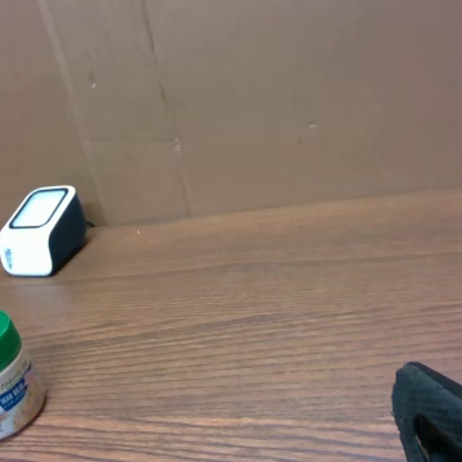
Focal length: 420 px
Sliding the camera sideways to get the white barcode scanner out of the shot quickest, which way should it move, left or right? Right.
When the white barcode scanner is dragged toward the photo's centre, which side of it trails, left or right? Left.
